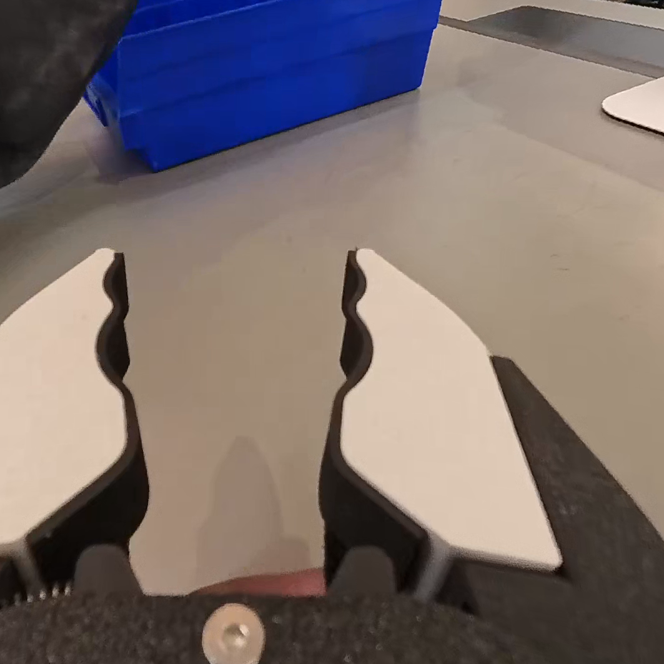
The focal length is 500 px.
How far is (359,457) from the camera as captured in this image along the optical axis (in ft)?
0.248

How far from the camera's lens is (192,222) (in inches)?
12.72

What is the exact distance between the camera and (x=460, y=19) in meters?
0.625

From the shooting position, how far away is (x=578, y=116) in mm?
422

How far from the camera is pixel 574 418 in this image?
0.738 feet

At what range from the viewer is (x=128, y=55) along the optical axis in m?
0.296

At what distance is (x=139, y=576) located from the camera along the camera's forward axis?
6.76 inches

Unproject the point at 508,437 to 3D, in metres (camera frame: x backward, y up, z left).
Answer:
(-0.083, -0.015, -0.025)

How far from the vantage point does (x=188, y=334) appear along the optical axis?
0.825 ft

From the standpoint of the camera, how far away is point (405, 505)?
0.071 m

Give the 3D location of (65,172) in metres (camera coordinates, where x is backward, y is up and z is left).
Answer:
(-0.378, 0.135, 0.225)
